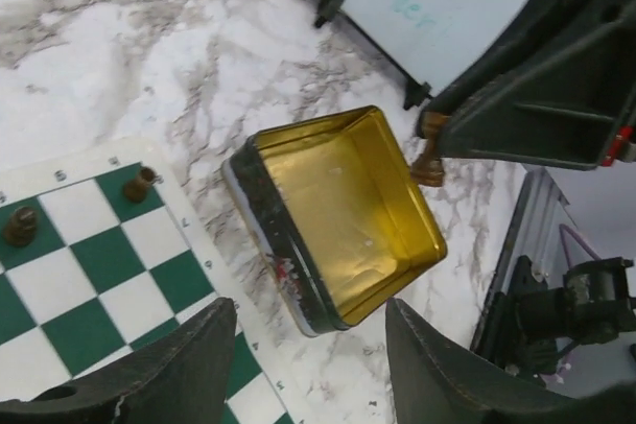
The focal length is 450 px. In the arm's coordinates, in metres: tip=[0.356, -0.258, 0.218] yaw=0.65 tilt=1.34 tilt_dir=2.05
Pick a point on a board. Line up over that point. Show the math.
Board: at (12, 318)
Spot straight below the gripper: (137, 378)
Offset right in the picture: about -0.076 m
Offset up in the picture: about 0.027 m
Picture right, in the arm's axes = (cos(yaw), sin(yaw)) = (cos(0.65), sin(0.65)) = (0.796, 0.605)
Picture up, in the arm's axes = (-sin(yaw), cos(yaw)) = (-0.605, 0.796)
Move = offset right * picture right + offset up * picture up = -0.076 * (0.796, 0.605) + 0.027 * (-0.605, 0.796) = (-0.077, -0.024) m
New position = tip + move = (0.356, -0.258) + (-0.077, -0.024) = (0.279, -0.282) m
Distance to move = sqrt((-0.077)^2 + (-0.024)^2) = 0.081 m
Lined up already (within 0.02 m)? 0.081 >= 0.02, so no
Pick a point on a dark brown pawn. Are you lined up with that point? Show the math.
Dark brown pawn: at (137, 187)
Spot straight below the gripper: (137, 378)
Offset right in the picture: about -0.028 m
Offset up in the picture: about 0.122 m
Picture right, in the arm's axes = (cos(yaw), sin(yaw)) = (cos(0.65), sin(0.65)) = (0.796, 0.605)
Picture up, in the arm's axes = (-sin(yaw), cos(yaw)) = (-0.605, 0.796)
Move = offset right * picture right + offset up * picture up = -0.028 * (0.796, 0.605) + 0.122 * (-0.605, 0.796) = (-0.096, 0.080) m
New position = tip + move = (0.356, -0.258) + (-0.096, 0.080) = (0.260, -0.178) m
Distance to move = sqrt((-0.096)^2 + 0.080^2) = 0.125 m
Lined up (within 0.02 m)? 0.125 >= 0.02, so no
